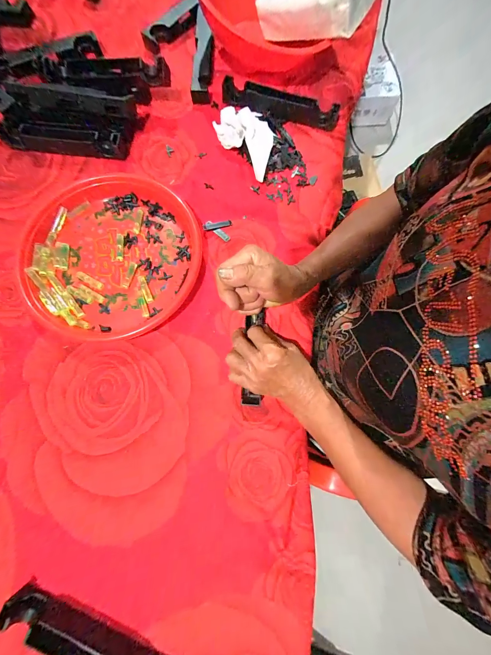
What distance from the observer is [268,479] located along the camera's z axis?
1.076 ft

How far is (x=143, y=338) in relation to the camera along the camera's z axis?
1.217 feet

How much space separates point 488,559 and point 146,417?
335 mm

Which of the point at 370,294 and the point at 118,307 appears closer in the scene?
the point at 370,294

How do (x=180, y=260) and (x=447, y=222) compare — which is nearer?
(x=447, y=222)

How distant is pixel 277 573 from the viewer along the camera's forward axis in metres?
0.303

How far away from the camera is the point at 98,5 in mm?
519

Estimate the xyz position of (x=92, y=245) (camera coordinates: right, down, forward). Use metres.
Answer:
(-0.231, -0.125, 0.403)

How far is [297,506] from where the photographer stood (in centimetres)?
33.8

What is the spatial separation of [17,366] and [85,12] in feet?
2.251

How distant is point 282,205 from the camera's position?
427 mm

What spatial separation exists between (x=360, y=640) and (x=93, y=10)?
222.8cm

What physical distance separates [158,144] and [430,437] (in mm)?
543

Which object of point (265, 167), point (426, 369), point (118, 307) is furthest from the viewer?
point (265, 167)

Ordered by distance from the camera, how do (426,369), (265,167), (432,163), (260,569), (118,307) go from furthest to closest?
(265,167)
(118,307)
(260,569)
(432,163)
(426,369)

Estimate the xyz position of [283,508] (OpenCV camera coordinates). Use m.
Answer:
(0.046, 0.217, 0.319)

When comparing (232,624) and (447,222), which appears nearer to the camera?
(447,222)

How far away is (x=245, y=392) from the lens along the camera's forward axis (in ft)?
1.101

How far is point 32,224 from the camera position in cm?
41.8

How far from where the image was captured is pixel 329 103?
44.8cm

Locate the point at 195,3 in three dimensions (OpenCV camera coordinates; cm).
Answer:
(-9.2, -59.3, 48.7)

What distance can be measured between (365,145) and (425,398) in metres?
1.283

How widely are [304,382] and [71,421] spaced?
11.78 inches
